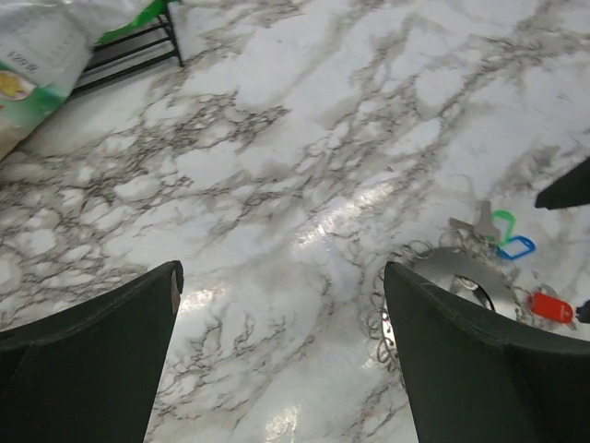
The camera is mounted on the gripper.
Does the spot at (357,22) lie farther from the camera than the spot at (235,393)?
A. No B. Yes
B
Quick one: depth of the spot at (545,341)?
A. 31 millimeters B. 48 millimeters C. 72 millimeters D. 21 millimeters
C
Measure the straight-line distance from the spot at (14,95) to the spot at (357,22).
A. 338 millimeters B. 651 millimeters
A
